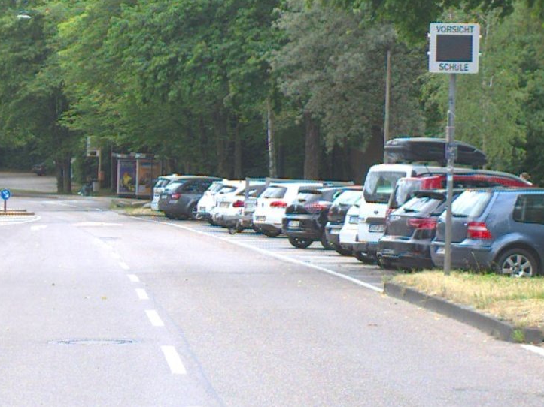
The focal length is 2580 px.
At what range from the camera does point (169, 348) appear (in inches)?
899

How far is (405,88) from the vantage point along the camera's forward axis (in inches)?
3044

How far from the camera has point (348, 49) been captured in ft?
255

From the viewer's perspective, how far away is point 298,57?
78677 mm

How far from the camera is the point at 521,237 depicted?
35.3 meters

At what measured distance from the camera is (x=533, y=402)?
18.0 m

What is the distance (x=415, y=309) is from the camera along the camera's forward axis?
29151mm

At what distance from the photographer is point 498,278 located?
3157 centimetres
